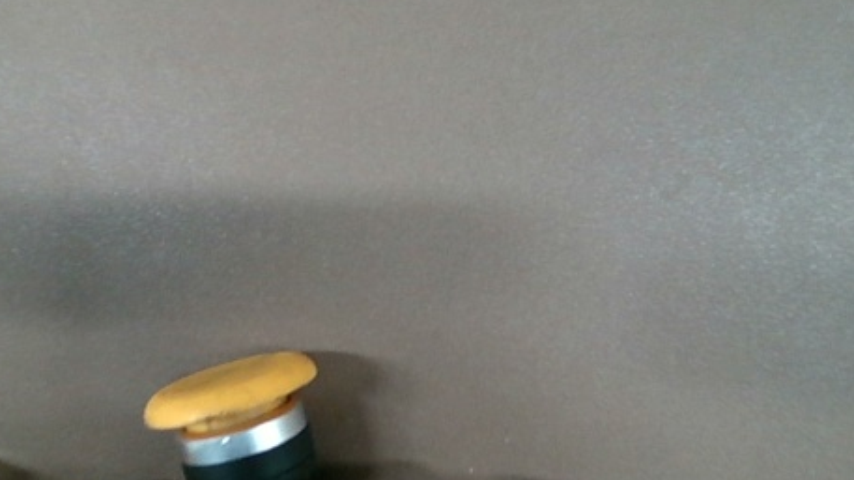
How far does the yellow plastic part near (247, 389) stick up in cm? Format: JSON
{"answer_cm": 3.1}
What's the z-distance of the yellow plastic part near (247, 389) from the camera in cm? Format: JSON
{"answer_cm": 15.3}
